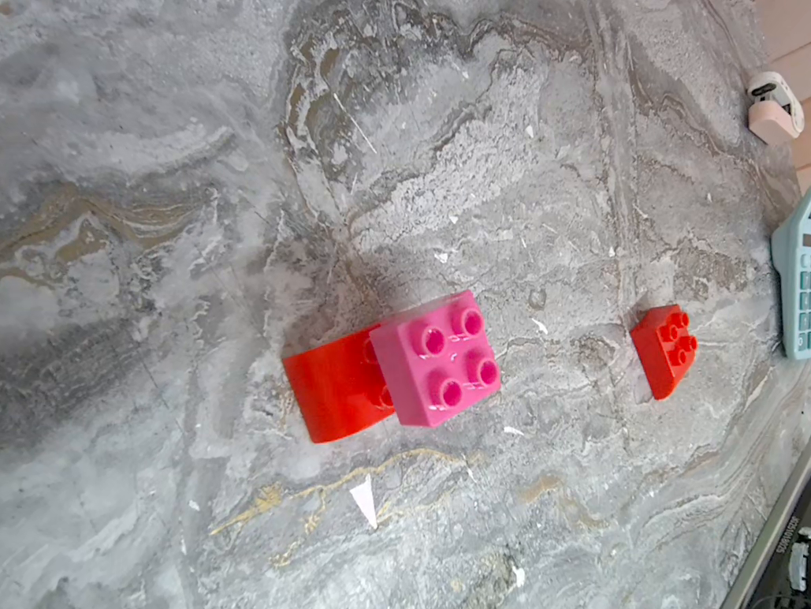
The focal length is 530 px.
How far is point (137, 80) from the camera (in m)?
0.17
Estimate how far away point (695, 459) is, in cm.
36.3
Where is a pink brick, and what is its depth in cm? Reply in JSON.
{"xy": [433, 347], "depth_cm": 16.3}
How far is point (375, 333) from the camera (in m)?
0.17
